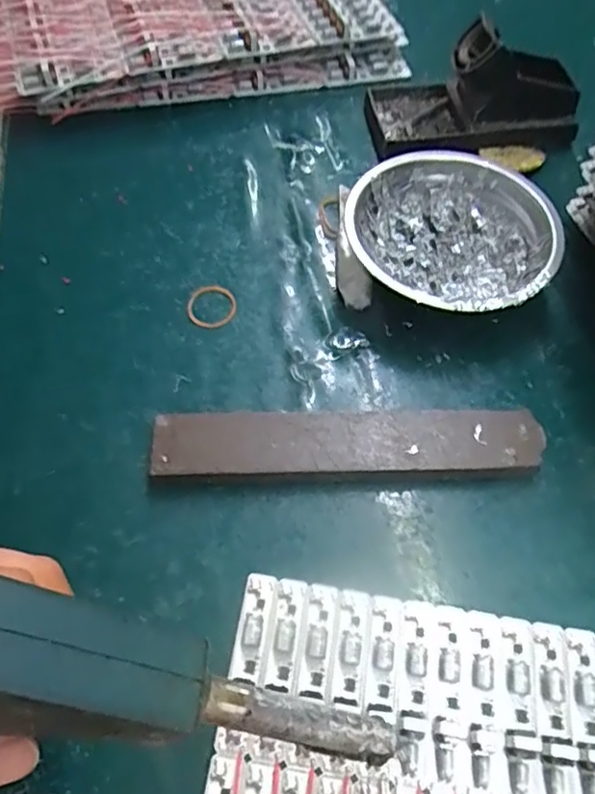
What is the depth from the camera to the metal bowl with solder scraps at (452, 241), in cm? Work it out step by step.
Edges: (340, 232), (563, 232)
Actual size parallel to the image plane ≈ 13.9 cm
Size in the image = 563 − 340 = 223 px
Focal length ≈ 600 px
Distance from the camera = focal length × actual size / size in the image = 600 × 13.9 / 223 = 37.4 cm
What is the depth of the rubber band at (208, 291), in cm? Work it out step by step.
Edges: (186, 307), (236, 307)
Actual size parallel to the image plane ≈ 3.2 cm
Size in the image = 236 − 186 = 50 px
Distance from the camera = focal length × actual size / size in the image = 600 × 3.2 / 50 = 38.4 cm
